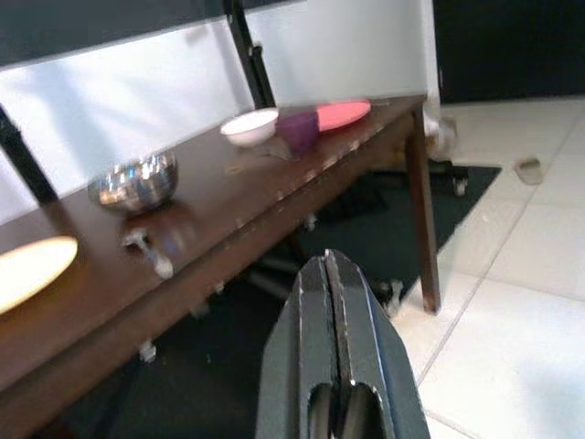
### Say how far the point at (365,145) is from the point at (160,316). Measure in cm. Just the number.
44.9

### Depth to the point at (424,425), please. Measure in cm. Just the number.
6.4

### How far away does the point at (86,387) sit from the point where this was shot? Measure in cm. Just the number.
39.5

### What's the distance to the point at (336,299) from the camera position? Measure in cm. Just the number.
8.5

